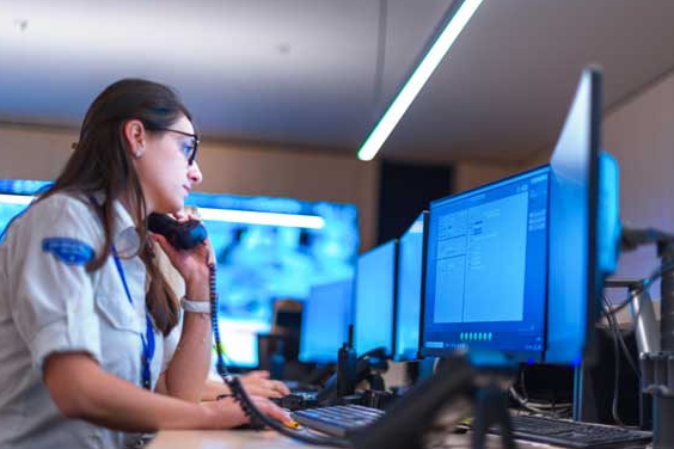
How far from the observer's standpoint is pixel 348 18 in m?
4.95

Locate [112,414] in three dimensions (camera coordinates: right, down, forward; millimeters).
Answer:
(-343, 292, 1311)

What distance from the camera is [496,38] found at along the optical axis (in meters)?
5.11

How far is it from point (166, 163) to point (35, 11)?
12.6ft

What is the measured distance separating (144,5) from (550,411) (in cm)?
364

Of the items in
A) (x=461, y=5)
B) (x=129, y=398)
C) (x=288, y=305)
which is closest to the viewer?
(x=129, y=398)

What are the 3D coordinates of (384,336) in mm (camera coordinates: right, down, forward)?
(151, 357, 2744)

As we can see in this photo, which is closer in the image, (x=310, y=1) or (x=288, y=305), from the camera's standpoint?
(x=310, y=1)

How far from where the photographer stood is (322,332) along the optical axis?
4553mm

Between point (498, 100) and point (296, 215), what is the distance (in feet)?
7.45

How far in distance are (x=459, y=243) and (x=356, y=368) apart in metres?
0.64

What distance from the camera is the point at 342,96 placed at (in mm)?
6296

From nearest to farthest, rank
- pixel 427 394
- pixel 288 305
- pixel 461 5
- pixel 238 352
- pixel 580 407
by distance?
pixel 427 394
pixel 580 407
pixel 461 5
pixel 288 305
pixel 238 352

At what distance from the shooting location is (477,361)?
96cm

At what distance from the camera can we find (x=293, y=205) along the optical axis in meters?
7.65

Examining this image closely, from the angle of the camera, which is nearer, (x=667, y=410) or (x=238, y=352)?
(x=667, y=410)

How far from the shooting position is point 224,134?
7.48 metres

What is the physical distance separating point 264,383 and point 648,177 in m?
4.52

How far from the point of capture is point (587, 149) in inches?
41.0

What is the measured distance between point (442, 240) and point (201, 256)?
0.58m

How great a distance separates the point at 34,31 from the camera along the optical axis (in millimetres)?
5341

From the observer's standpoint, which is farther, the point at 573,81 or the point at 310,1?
the point at 573,81

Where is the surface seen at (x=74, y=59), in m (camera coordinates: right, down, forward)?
(-1.76, -1.11, 5.75)
